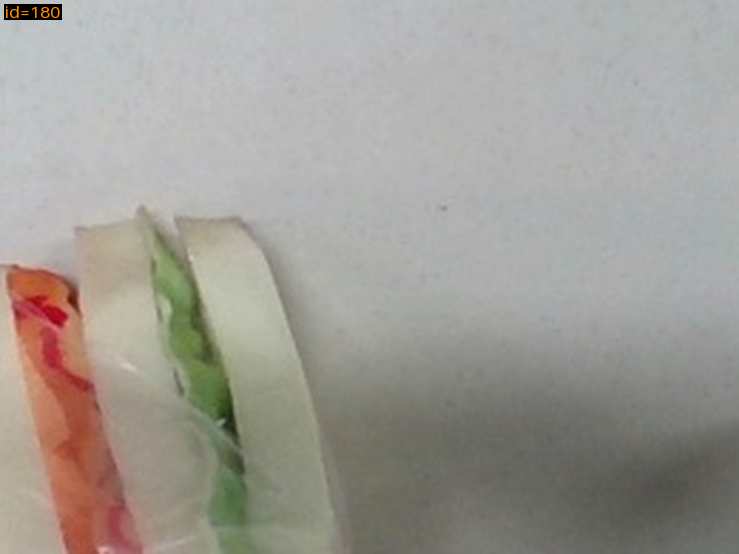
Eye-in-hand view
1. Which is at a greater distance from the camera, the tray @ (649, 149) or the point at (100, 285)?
the tray @ (649, 149)
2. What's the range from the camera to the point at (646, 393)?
7.7 inches
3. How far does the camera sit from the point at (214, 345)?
5.9 inches
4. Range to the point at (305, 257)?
7.5 inches
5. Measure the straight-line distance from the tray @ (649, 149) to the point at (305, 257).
2.4 inches
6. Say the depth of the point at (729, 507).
7.8 inches
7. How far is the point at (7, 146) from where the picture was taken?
7.3 inches
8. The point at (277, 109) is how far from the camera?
7.5 inches
